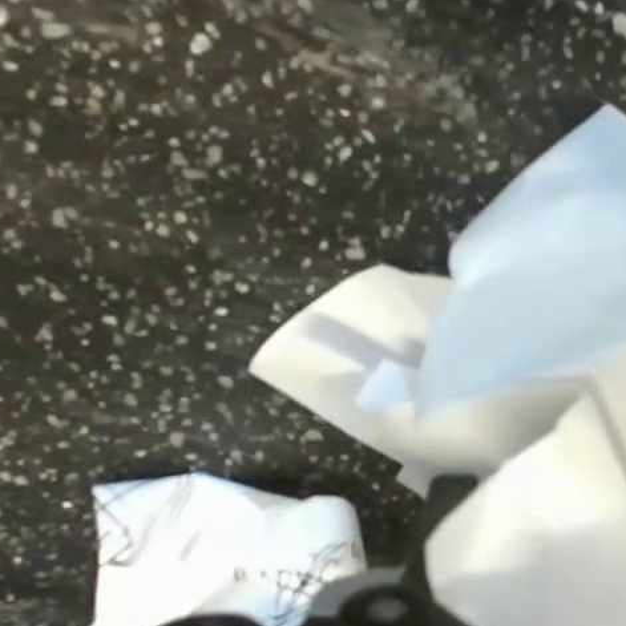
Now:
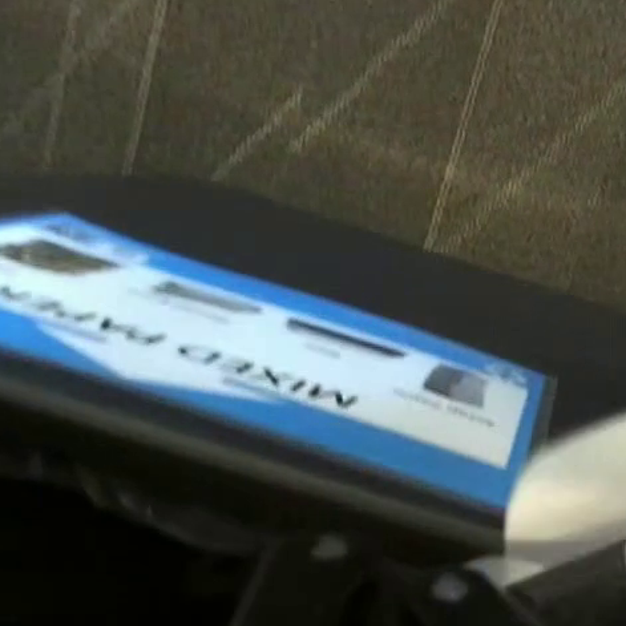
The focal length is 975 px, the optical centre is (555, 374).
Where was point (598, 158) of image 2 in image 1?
out of view
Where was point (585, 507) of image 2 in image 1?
moved
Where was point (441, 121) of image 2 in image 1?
out of view
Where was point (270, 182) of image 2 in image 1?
out of view
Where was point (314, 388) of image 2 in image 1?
out of view
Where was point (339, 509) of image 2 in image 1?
out of view
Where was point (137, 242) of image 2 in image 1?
out of view
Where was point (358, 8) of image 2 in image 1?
out of view
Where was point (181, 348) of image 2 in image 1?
out of view
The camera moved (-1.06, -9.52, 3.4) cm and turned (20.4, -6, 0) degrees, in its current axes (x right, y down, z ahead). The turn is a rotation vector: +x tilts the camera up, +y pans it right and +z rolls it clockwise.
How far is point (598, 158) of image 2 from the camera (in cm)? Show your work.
Match in image 1: out of view, so can't triangulate
Depth by eye ~ 92.6 cm
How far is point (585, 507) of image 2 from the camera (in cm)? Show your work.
Match in image 1: it moved, so can't triangulate
Depth by eye ~ 15.4 cm
